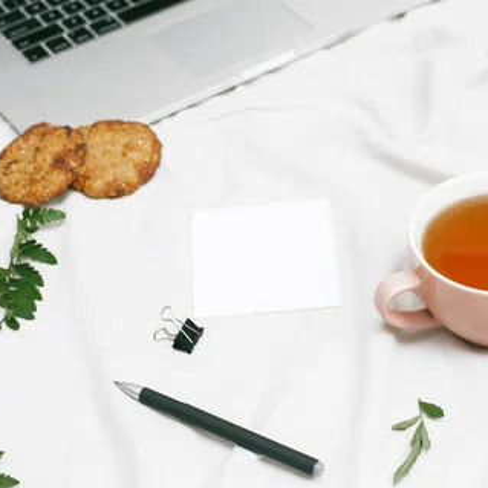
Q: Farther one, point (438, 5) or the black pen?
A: Point (438, 5).
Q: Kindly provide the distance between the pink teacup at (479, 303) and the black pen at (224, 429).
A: 6.1 inches.
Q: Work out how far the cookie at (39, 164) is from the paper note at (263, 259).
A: 6.6 inches.
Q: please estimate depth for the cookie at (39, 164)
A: 38.4 inches.
